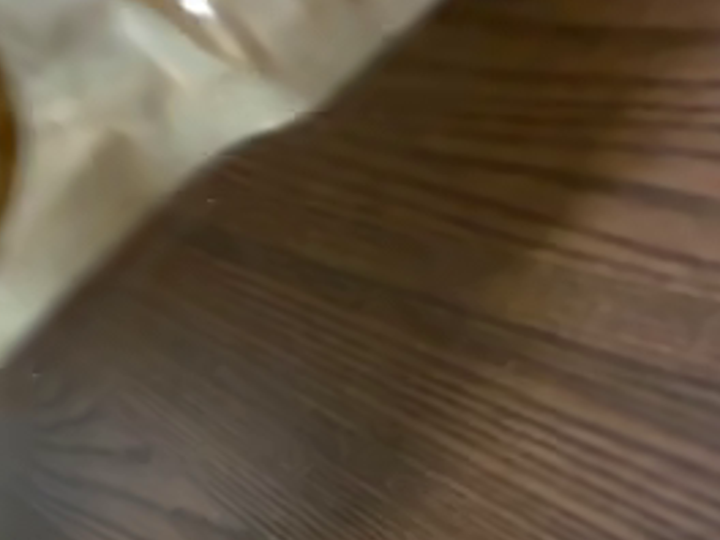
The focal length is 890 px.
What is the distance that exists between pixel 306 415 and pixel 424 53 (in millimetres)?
107

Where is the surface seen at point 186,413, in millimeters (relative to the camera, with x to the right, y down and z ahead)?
(-63, 52, 313)

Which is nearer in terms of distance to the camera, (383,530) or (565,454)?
(565,454)

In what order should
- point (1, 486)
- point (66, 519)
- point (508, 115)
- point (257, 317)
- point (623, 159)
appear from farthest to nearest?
point (1, 486) → point (66, 519) → point (257, 317) → point (508, 115) → point (623, 159)

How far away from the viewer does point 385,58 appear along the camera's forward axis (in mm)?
249

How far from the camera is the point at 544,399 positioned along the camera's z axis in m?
0.204

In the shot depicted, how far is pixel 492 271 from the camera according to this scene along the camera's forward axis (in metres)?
0.217

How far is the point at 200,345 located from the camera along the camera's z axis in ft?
1.015

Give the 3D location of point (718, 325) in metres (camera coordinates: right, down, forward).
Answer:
(0.065, 0.011, 0.177)

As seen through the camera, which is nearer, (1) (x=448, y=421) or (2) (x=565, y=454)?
(2) (x=565, y=454)

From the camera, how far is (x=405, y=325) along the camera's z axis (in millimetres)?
237

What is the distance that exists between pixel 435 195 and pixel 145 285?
0.496 feet

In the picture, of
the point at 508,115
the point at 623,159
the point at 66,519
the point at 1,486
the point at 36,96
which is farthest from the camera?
the point at 1,486

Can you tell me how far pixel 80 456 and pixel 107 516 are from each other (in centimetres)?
3.7

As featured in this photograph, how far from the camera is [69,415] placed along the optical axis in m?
0.388

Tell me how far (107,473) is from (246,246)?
5.19 inches

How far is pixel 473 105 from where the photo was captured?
0.226m

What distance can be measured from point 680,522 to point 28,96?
143mm

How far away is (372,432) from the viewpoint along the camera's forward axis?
0.243 metres

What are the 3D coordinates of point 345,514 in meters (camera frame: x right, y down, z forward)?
(-0.005, 0.069, 0.249)

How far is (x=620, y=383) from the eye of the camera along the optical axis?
191mm

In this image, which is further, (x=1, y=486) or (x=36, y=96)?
(x=1, y=486)

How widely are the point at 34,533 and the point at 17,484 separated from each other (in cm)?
3.2
